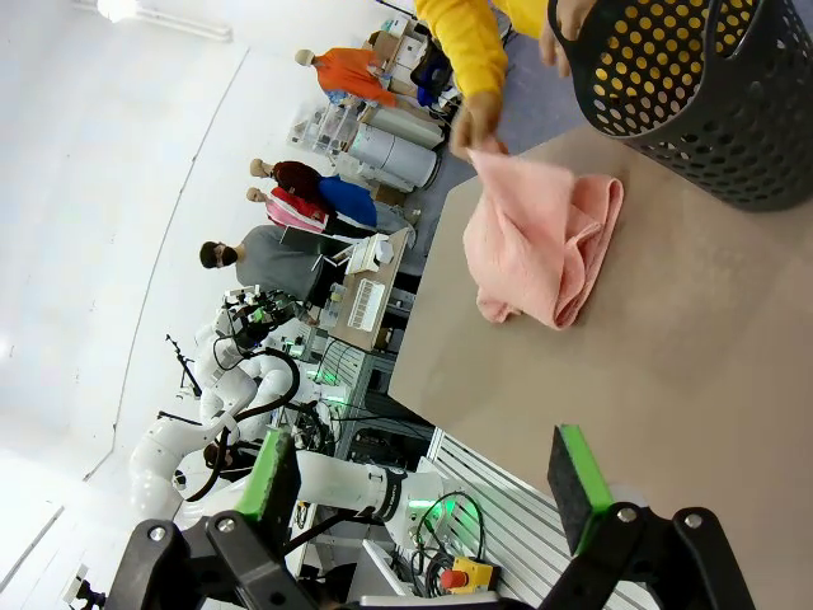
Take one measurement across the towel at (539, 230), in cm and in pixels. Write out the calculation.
True span ≈ 21.8 cm
Edges: (528, 314), (548, 164)
Apparent span = √((548 − 528)² + (314 − 164)²) = 151 px
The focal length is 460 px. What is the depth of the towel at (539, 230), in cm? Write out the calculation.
Depth = focal length × true span / apparent span = 460 × 21.8 / 151 = 66.4 cm
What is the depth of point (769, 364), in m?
0.332
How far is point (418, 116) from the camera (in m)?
3.864
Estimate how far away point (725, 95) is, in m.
0.232
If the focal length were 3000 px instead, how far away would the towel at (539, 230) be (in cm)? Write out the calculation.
Depth = focal length × true span / apparent span = 3000 × 21.8 / 151 = 433.1 cm
